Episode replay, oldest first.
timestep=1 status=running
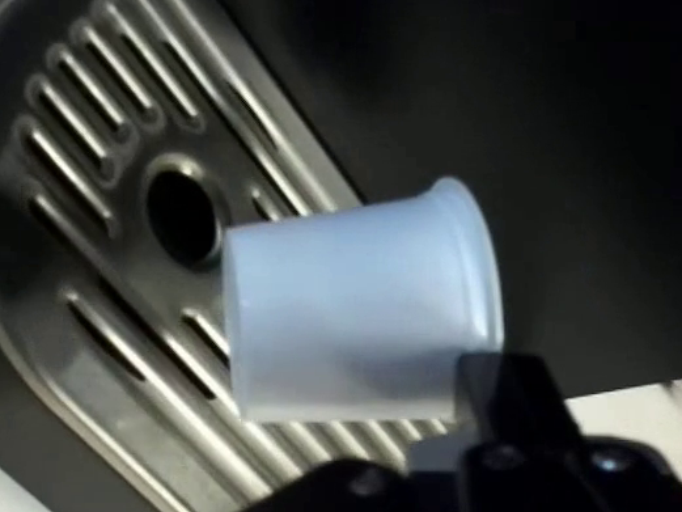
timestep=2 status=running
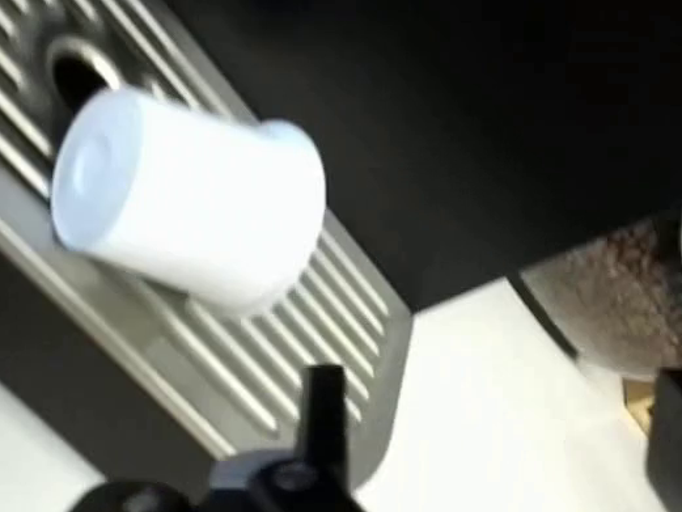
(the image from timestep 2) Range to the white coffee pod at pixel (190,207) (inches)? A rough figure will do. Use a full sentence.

The white coffee pod at pixel (190,207) is at a depth of 8 inches.

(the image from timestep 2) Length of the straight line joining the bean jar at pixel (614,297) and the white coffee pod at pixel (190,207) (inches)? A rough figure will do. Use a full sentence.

From the bean jar at pixel (614,297) to the white coffee pod at pixel (190,207) it is 16 inches.

